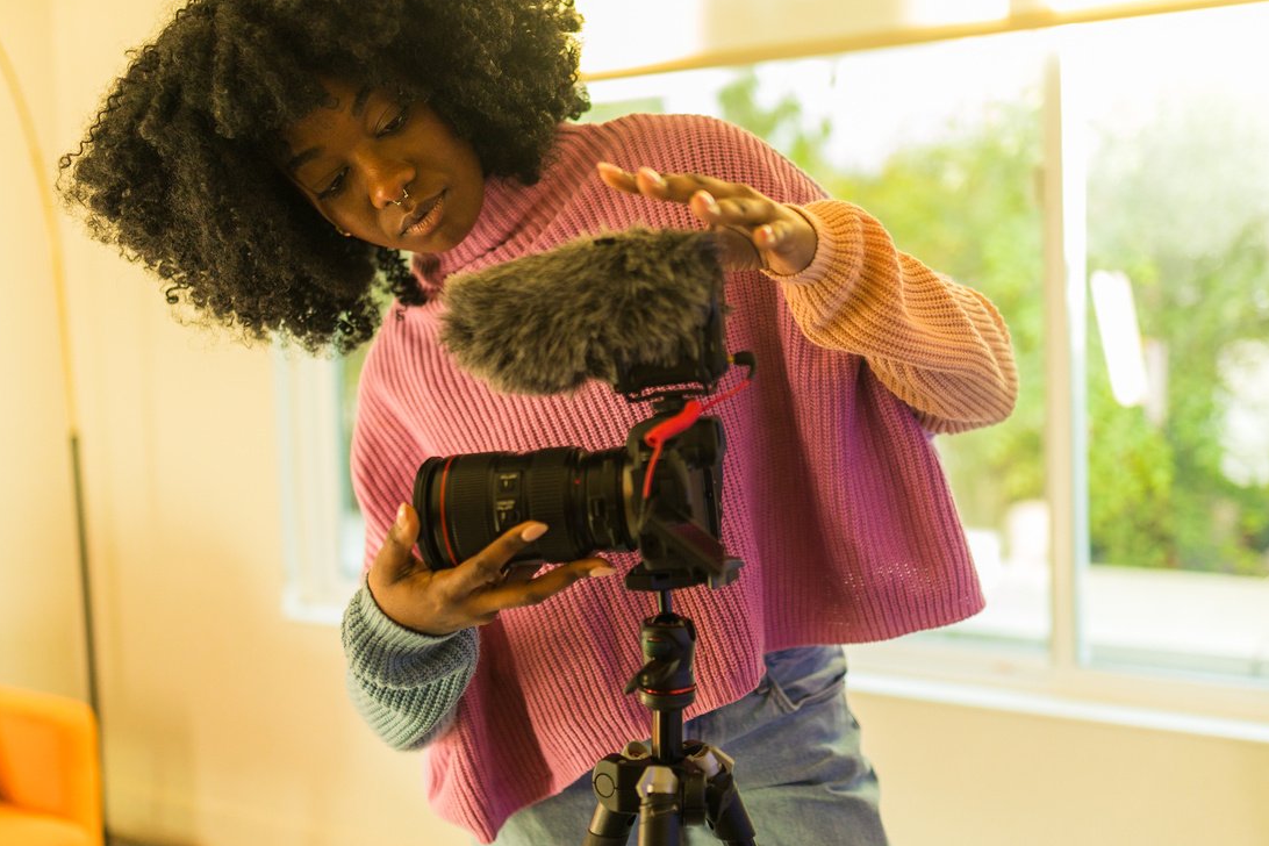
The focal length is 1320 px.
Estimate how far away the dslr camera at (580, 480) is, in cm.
98.4
